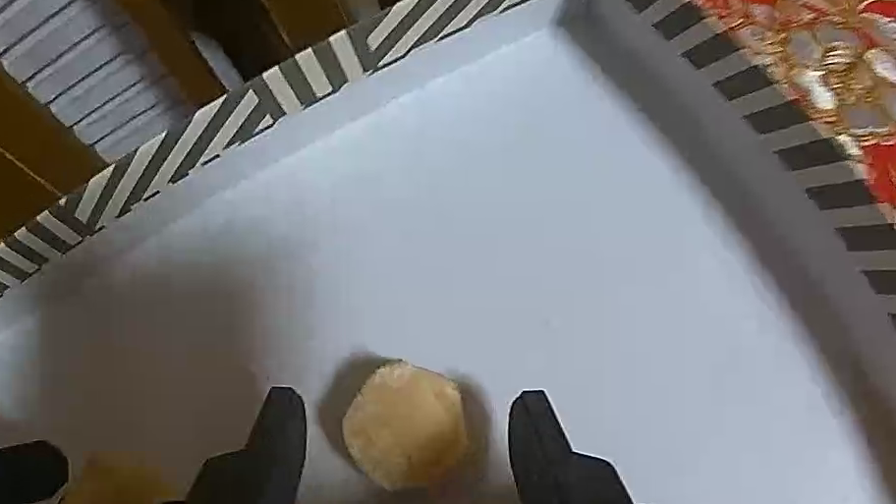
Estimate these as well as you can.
Prompt: Planning a pinch grasp: is the similar pale chunk at <404, 428> narrower than the 1.6 inches finger gap? (yes/no)
Response: yes

